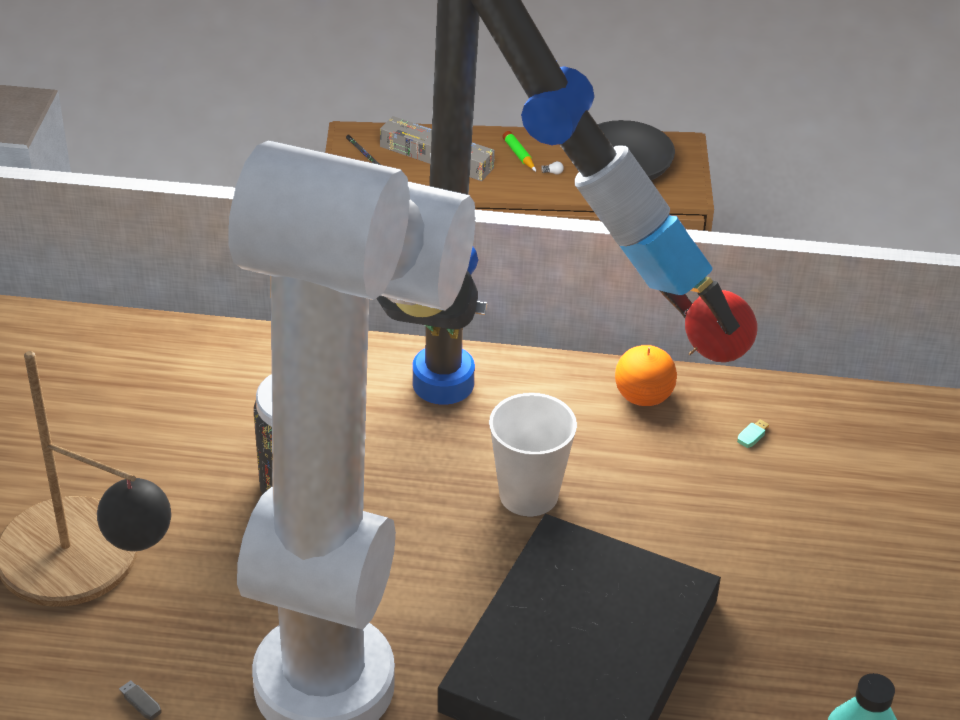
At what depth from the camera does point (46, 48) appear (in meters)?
3.981

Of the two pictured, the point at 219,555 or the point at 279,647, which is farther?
the point at 219,555

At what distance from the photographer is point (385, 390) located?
2043mm

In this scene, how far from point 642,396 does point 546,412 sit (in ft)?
0.483

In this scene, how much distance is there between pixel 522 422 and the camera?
1910mm

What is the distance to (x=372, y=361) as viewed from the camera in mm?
2077

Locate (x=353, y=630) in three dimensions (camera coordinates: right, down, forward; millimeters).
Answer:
(-113, 241, 1653)

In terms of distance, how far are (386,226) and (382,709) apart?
52.6 cm

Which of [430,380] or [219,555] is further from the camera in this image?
[430,380]

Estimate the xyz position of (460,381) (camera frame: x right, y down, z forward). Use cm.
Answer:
(-2.1, 2.3, 200.9)

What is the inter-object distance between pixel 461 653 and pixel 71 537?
422 millimetres

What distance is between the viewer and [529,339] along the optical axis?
7.215ft

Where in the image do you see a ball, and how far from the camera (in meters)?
[134,515], 1.655 meters

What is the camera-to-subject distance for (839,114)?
3.865m

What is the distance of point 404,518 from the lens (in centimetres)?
190.3

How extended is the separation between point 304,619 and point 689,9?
279.8cm

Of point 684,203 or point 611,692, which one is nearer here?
point 611,692

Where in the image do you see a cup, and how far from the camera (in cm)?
(531, 431), 191.8 cm

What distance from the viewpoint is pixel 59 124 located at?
2870 mm
